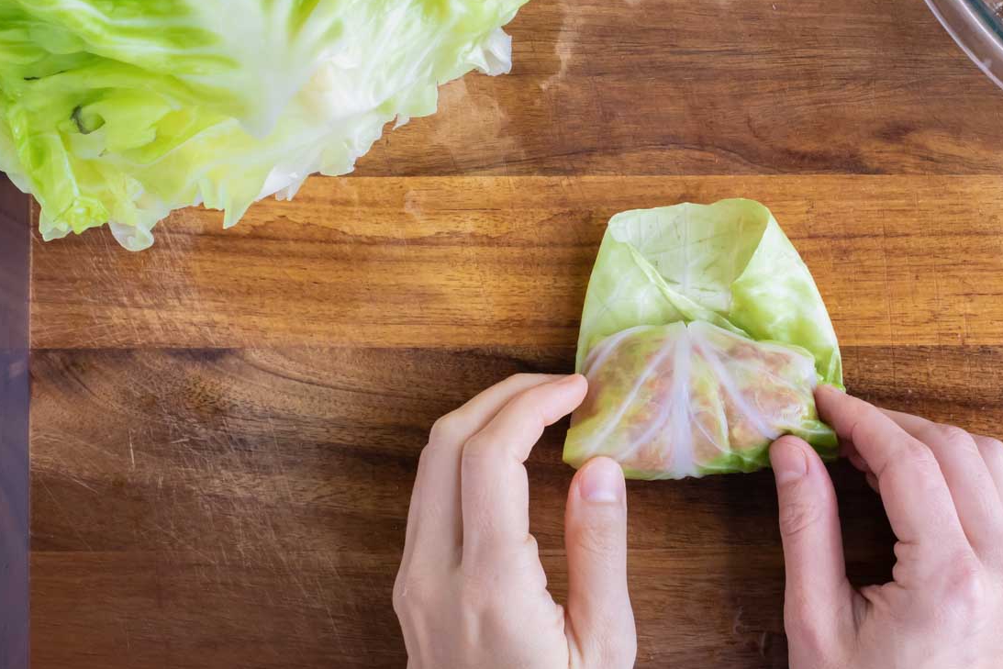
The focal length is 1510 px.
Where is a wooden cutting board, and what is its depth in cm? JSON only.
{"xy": [487, 258], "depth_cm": 59.4}
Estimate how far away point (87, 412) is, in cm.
59.5
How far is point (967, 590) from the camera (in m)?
0.56
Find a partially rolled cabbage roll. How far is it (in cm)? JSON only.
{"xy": [698, 345], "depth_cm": 57.1}
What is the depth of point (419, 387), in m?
0.60
